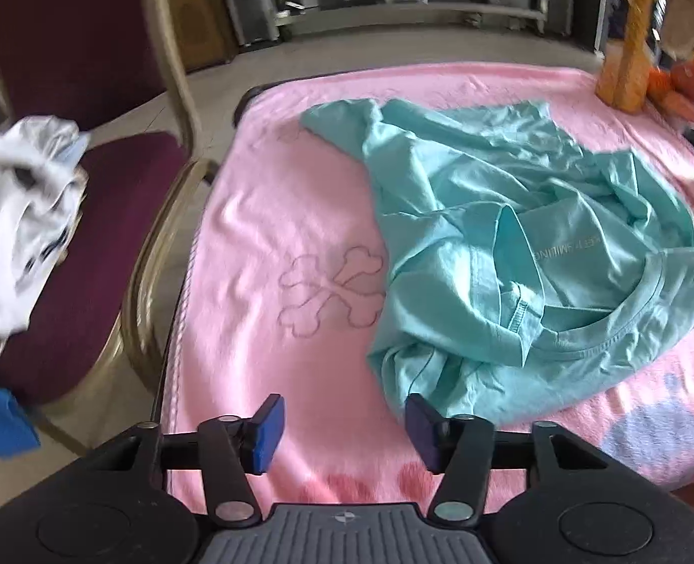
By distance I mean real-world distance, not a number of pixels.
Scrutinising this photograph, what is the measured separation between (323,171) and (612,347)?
0.314m

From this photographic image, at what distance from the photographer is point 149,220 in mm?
336

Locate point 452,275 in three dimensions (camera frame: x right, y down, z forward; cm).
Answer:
(6.9, -0.5, 23.6)

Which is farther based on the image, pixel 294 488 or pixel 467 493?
pixel 294 488

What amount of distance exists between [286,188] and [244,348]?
0.180 metres

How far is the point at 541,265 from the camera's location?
0.259m

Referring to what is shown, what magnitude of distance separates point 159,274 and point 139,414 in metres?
0.511

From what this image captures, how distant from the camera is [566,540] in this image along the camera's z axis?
0.043m

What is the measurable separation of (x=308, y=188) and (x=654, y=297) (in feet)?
1.106

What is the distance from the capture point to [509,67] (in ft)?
1.655

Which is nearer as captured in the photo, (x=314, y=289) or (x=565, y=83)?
(x=314, y=289)

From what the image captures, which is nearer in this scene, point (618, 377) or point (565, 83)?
point (618, 377)

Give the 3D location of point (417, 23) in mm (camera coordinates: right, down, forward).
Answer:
(443, -1680, 1950)

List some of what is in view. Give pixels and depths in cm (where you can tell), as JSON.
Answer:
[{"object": "teal T-shirt", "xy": [520, 241], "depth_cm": 25.8}, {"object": "orange bottle", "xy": [630, 60]}, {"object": "maroon chair", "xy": [82, 241], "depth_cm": 29.0}, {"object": "pink blanket", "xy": [268, 241], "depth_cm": 32.4}]

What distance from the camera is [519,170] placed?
33.8 centimetres

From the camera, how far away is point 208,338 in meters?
0.269

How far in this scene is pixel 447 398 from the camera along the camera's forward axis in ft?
0.685

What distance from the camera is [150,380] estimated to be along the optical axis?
29.4 centimetres
